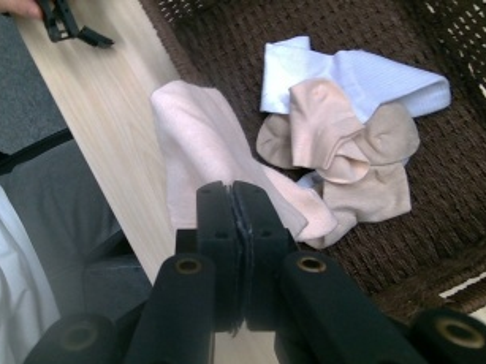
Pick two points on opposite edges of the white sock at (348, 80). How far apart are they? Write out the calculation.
True size ~ 18.3 cm
Endpoints: (264, 72), (448, 91)
Size in pixels = sqrt((448 - 264)**2 + (91 - 72)**2) = 185 px
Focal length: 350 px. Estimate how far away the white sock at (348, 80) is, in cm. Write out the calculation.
Depth = focal length * true size / size in pixels = 350 * 18.3 / 185 = 34.6 cm
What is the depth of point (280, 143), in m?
0.375
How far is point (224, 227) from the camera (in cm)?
8.4
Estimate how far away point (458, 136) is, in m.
0.352
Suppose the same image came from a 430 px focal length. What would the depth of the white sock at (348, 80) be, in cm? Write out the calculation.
Depth = focal length * true size / size in pixels = 430 * 18.3 / 185 = 42.5 cm
